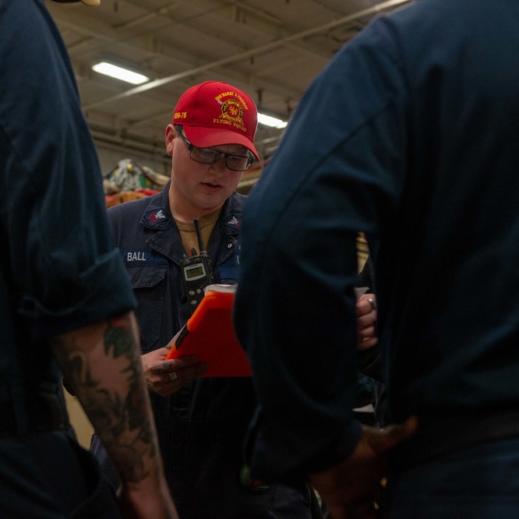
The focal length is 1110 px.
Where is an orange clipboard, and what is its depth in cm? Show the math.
Position in the image: (213, 335)
Endpoints: (207, 287), (218, 376)
Span in the image = √((218 - 207)² + (376 - 287)²) = 90 px
Physical span ≈ 16.6 cm
Depth = focal length × physical span / span in the image = 1110 × 16.6 / 90 = 204.7 cm
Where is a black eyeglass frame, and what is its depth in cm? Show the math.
Position in the image: (215, 153)
Endpoints: (175, 132), (249, 167)
Span in the image = √((249 - 175)² + (167 - 132)²) = 82 px
Physical span ≈ 18.9 cm
Depth = focal length × physical span / span in the image = 1110 × 18.9 / 82 = 255.8 cm
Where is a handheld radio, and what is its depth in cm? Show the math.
Position in the image: (196, 272)
Endpoints: (192, 313), (199, 218)
Span in the image = √((199 - 192)² + (313 - 218)²) = 95 px
Physical span ≈ 19.9 cm
Depth = focal length × physical span / span in the image = 1110 × 19.9 / 95 = 232.5 cm
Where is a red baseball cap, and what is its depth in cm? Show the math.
Position in the image: (217, 115)
Endpoints: (176, 104), (255, 127)
Span in the image = √((255 - 176)² + (127 - 104)²) = 82 px
Physical span ≈ 19.0 cm
Depth = focal length × physical span / span in the image = 1110 × 19.0 / 82 = 257.2 cm
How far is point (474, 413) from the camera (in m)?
1.508
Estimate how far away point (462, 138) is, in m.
1.527
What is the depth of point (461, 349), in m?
1.527
